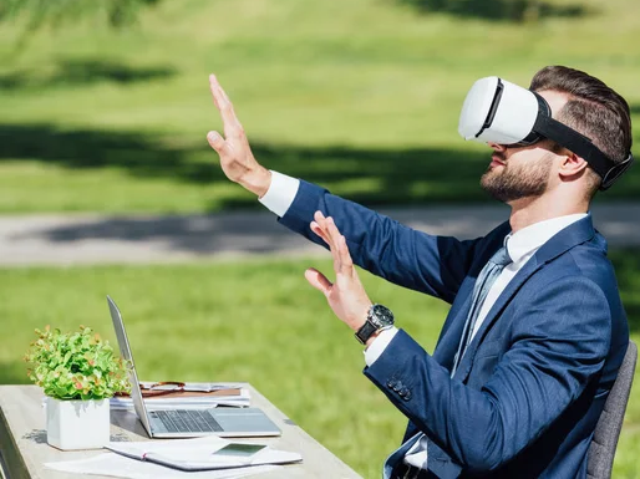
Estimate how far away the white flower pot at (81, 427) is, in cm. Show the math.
Opposite edges: (45, 423), (109, 423)
Actual span ≈ 15.9 cm
Span in the image = 109 - 45 = 64 px
Focal length ≈ 1400 px
Distance from the camera = focal length · actual span / span in the image = 1400 · 15.9 / 64 = 347.8 cm
